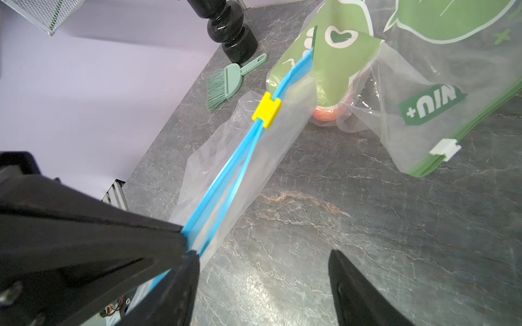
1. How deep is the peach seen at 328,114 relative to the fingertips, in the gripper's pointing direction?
19.9 cm.
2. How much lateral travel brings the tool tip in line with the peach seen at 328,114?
Right by 9.2 cm.
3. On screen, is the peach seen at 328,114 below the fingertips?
No.
